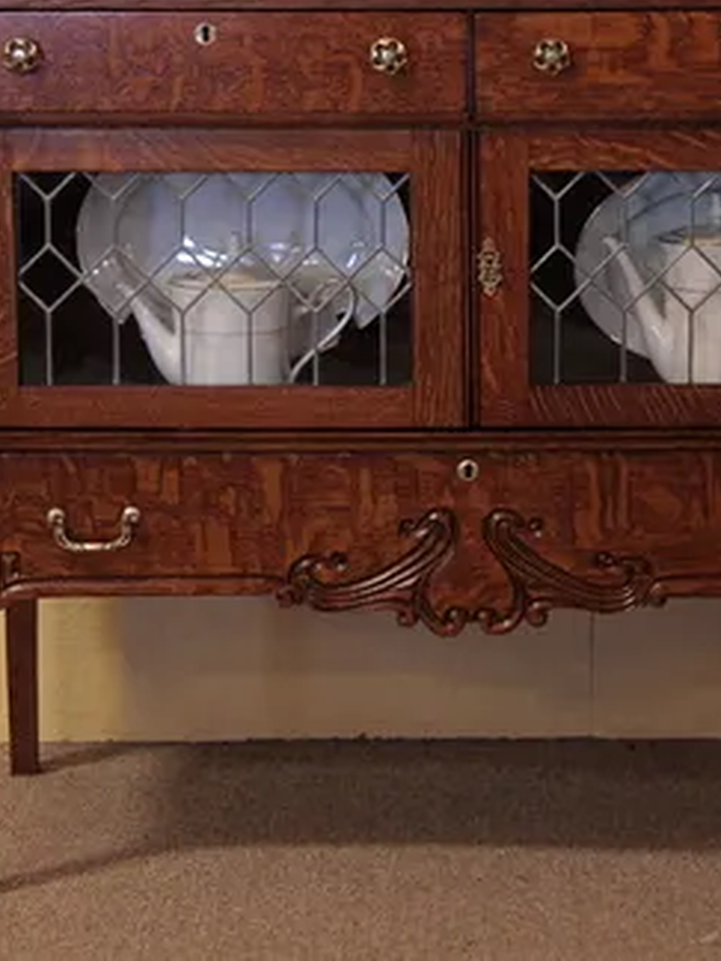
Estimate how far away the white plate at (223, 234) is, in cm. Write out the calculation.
Opposite edges: (76, 241), (409, 251)
Physical size ≈ 34.5 cm
Apparent size = √((409 − 76)² + (251 − 241)²) = 333 px
Focal length ≈ 2600 px
Distance = focal length × physical size / apparent size = 2600 × 34.5 / 333 = 269.4 cm
